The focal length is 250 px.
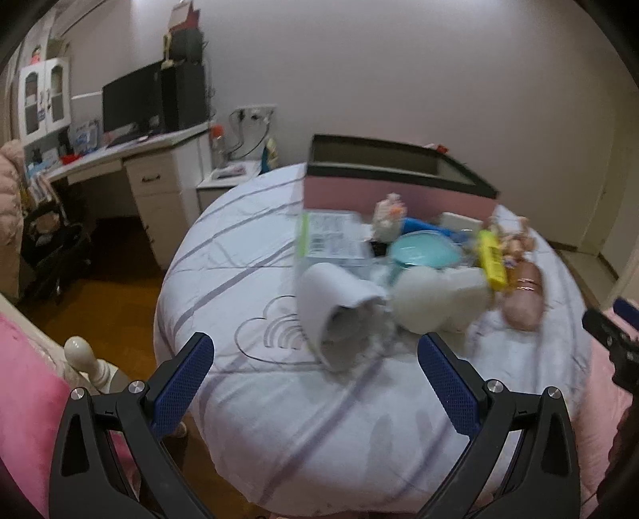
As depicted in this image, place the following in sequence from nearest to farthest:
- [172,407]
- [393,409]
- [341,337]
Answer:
[172,407], [393,409], [341,337]

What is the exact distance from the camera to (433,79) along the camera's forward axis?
1.010 metres

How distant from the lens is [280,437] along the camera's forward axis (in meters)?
0.103

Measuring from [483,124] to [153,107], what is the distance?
2.025m

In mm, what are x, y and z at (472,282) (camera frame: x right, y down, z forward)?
(104, 13, 137)

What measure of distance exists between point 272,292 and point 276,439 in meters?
0.108

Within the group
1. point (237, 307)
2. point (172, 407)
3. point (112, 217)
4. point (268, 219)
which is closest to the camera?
point (172, 407)

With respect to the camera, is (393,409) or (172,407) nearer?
(172,407)

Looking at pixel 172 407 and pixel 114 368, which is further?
pixel 114 368

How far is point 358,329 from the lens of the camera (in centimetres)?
14.7

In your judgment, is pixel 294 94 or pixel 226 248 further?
pixel 294 94

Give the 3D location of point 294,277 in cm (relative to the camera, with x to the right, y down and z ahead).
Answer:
(-1.5, 1.2, 19.8)

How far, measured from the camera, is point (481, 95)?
1.011 meters

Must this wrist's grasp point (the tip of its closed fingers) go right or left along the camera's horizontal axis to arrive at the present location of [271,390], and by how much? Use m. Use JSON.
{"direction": "left", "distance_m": 0.023}

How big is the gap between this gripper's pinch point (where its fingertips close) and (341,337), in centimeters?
2.4

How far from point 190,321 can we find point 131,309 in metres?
1.203

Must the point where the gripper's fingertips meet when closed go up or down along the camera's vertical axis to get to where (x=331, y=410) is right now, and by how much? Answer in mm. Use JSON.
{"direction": "down", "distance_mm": 45}

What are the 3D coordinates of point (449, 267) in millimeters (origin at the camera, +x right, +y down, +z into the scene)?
(108, 4, 176)

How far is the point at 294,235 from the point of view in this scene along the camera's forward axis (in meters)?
0.247

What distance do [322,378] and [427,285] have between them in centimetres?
8.6

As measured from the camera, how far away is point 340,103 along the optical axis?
1.156 m

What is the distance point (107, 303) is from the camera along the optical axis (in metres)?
0.997

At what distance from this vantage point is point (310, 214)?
223 millimetres

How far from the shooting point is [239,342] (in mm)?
147

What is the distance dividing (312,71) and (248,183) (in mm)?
1143

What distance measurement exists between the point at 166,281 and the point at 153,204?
103.0cm

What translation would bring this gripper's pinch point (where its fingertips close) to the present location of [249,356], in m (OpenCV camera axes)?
(-0.039, 0.023, 0.009)
